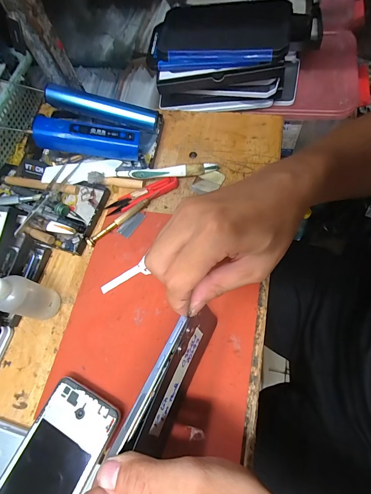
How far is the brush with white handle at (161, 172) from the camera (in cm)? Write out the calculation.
Opposite edges: (116, 176), (220, 167)
Real span across the line of sight ≈ 13.7 cm
Span in pixels = √((220 - 116)² + (176 - 167)²) = 104 px
Focal length ≈ 270 px
Distance = focal length × real span / span in pixels = 270 × 13.7 / 104 = 35.6 cm
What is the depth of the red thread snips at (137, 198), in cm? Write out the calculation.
Opposite edges: (105, 209), (177, 178)
Real span across the line of sight ≈ 10.3 cm
Span in pixels = √((177 - 105)² + (209 - 178)²) = 78 px
Distance = focal length × real span / span in pixels = 270 × 10.3 / 78 = 35.7 cm
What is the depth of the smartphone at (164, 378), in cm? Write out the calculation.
Opposite edges: (211, 310), (135, 451)
Real span across the line of sight ≈ 13.9 cm
Span in pixels = √((211 - 135)² + (451 - 310)²) = 160 px
Distance = focal length × real span / span in pixels = 270 × 13.9 / 160 = 23.5 cm
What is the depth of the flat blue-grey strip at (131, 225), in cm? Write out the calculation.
Opposite edges: (141, 212), (121, 235)
Real span across the line of sight ≈ 3.8 cm
Span in pixels = √((141 - 121)² + (235 - 212)²) = 30 px
Distance = focal length × real span / span in pixels = 270 × 3.8 / 30 = 34.2 cm
